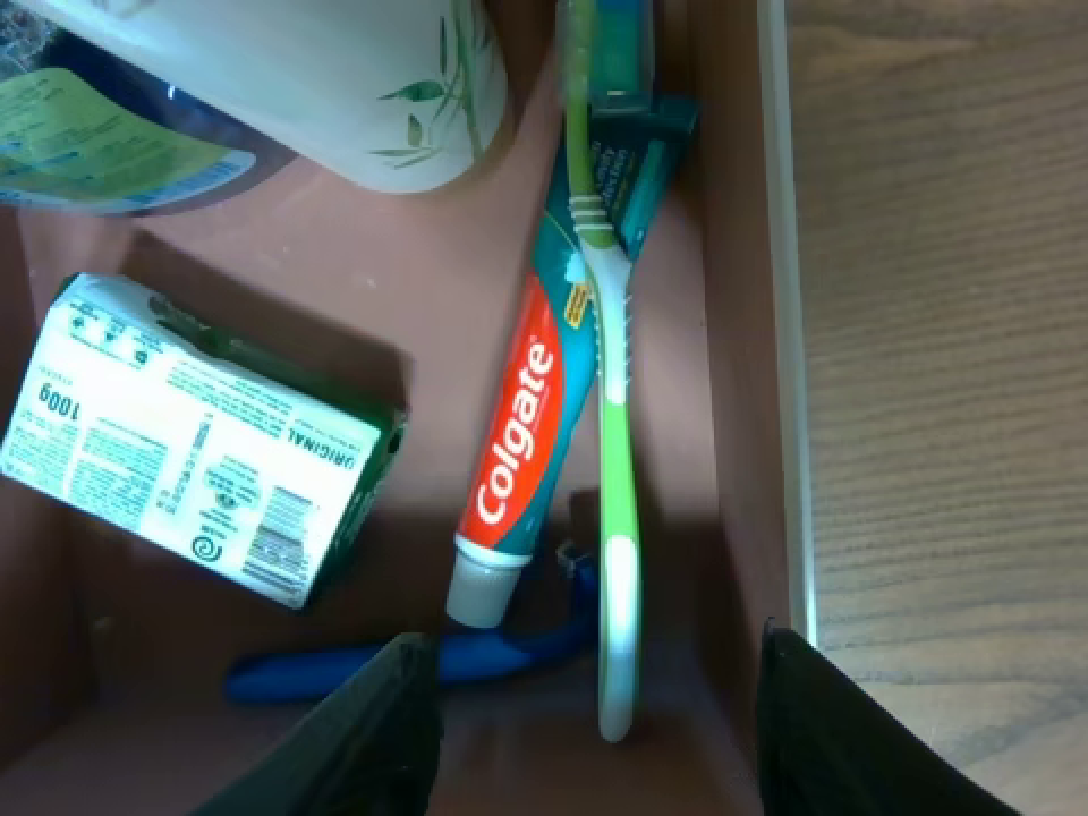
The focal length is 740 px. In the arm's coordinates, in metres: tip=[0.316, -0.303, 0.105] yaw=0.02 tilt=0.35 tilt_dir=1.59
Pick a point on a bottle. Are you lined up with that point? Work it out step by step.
Bottle: at (10, 116)
Spot straight below the gripper: (578, 489)
Error right in the image ~ -0.089 m
Error up in the image ~ 0.076 m
Image right, in the arm's axes = (cos(yaw), sin(yaw)) = (cos(0.02), sin(0.02)) = (1.000, 0.020)
Image up, in the arm's axes = (-sin(yaw), cos(yaw)) = (-0.020, 1.000)
Move = error right * image right + error up * image up = -0.089 * (1.000, 0.020) + 0.076 * (-0.020, 1.000) = (-0.091, 0.074) m
Goal = tip + move = (0.316, -0.303) + (-0.091, 0.074) = (0.225, -0.229) m
Distance to move = sqrt((-0.091)**2 + 0.074**2) = 0.117 m
Lined up (within 0.02 m)? 0.117 >= 0.02, so no
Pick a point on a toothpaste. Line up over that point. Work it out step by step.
Toothpaste: at (638, 139)
Spot straight below the gripper: (578, 489)
Error right in the image ~ 0.014 m
Error up in the image ~ 0.092 m
Image right, in the arm's axes = (cos(yaw), sin(yaw)) = (cos(0.02), sin(0.02)) = (1.000, 0.020)
Image up, in the arm's axes = (-sin(yaw), cos(yaw)) = (-0.020, 1.000)
Move = error right * image right + error up * image up = 0.014 * (1.000, 0.020) + 0.092 * (-0.020, 1.000) = (0.012, 0.092) m
Goal = tip + move = (0.316, -0.303) + (0.012, 0.092) = (0.328, -0.211) m
Distance to move = sqrt(0.012**2 + 0.092**2) = 0.093 m
Lined up before moving (within 0.02 m)? 0.093 >= 0.02, so no
